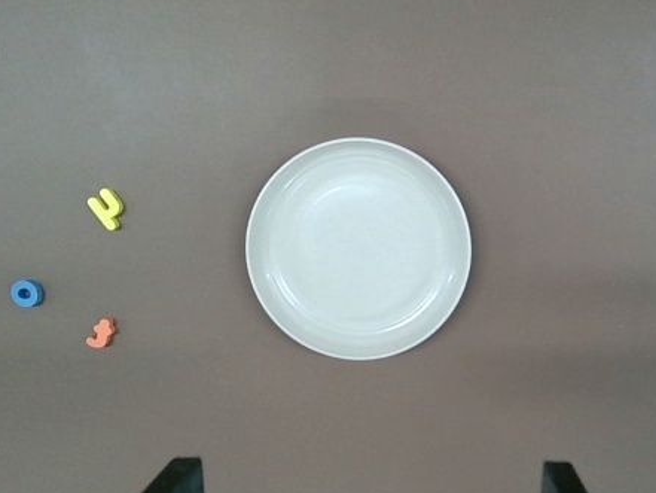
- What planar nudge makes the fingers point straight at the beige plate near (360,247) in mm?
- Slide 36 millimeters left and 32 millimeters up.
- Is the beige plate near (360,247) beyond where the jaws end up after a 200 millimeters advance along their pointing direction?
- yes
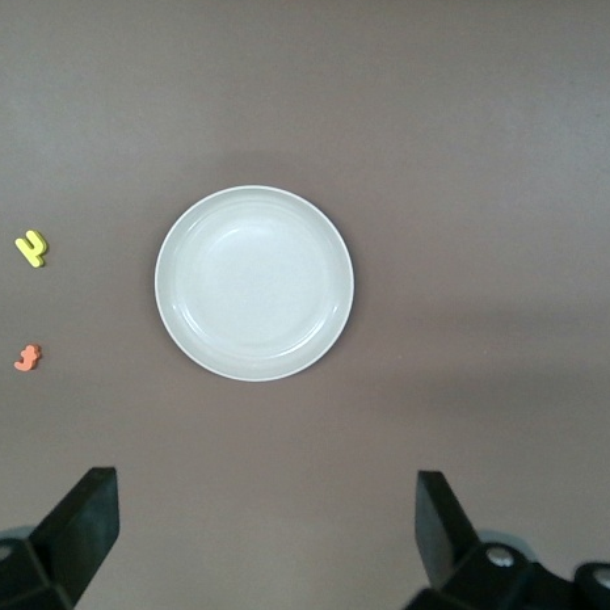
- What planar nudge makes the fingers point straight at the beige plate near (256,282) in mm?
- Slide 36 millimeters left and 32 millimeters up.
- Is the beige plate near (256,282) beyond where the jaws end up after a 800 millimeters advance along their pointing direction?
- no
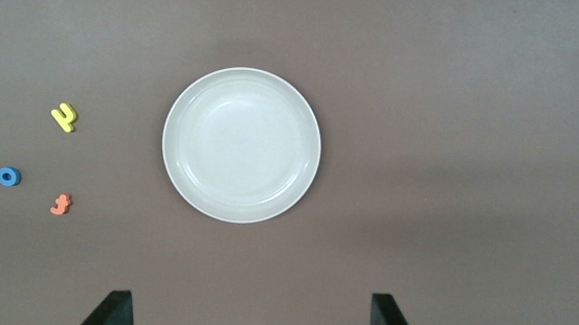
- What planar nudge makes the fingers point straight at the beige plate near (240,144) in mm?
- Slide 40 millimeters left and 31 millimeters up.
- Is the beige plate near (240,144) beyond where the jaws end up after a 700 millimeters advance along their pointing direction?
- no
